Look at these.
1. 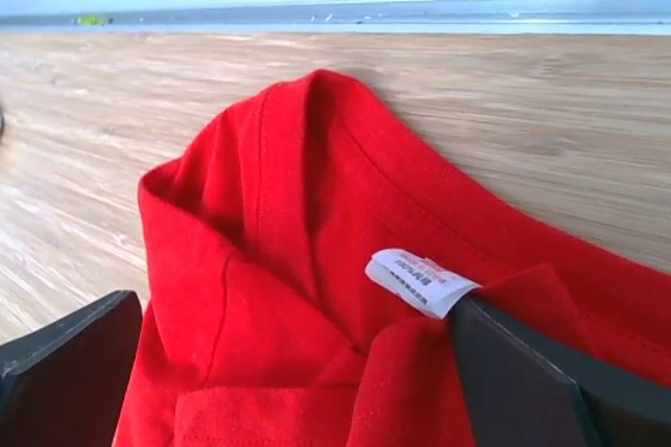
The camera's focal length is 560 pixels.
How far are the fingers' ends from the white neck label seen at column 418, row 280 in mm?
34 millimetres
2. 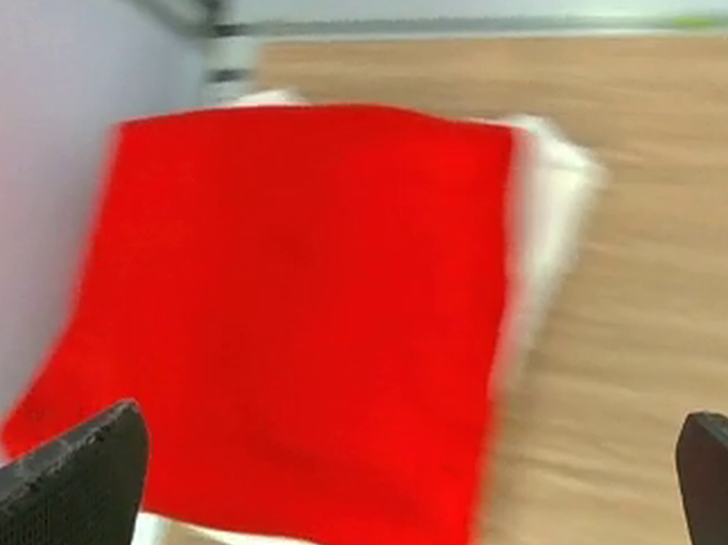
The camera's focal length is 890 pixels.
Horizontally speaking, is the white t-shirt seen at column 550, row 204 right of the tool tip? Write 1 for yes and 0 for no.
1
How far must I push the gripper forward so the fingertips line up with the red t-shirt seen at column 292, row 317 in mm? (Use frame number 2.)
191 millimetres
